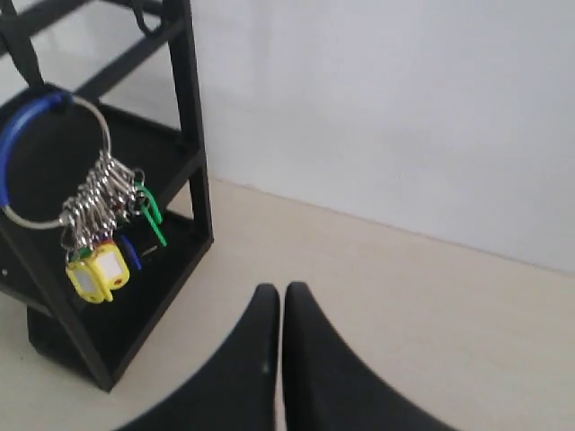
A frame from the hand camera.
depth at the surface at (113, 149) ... 48.7 centimeters.
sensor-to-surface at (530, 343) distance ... 55.5 centimeters.
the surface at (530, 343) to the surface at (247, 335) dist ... 58.3 centimeters.
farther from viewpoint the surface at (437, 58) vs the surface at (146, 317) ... The surface at (146, 317).
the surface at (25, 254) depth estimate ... 29.9 centimeters.
